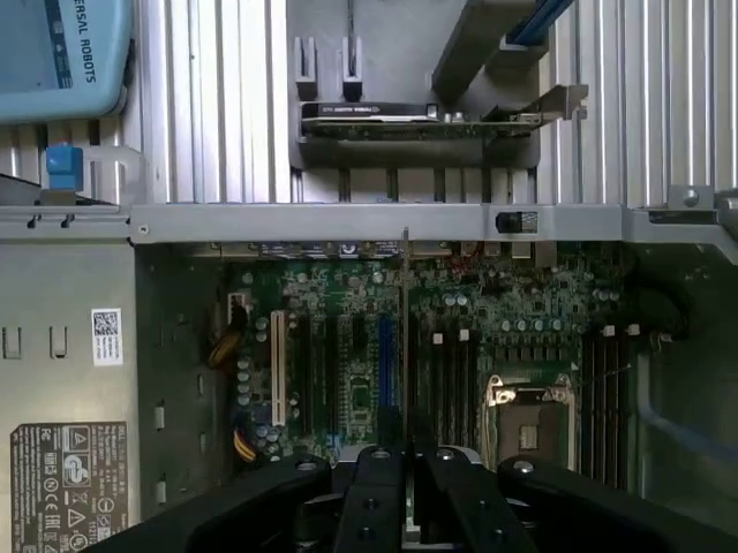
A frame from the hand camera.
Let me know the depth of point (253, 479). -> 9.3 centimeters, roughly.
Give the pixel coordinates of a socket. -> (531, 421)
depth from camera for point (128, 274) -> 20.0 centimeters.
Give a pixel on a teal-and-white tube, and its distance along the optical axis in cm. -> This image doesn't seem to have a teal-and-white tube in it.
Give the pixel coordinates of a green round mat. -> I don't see the green round mat anywhere in the frame.
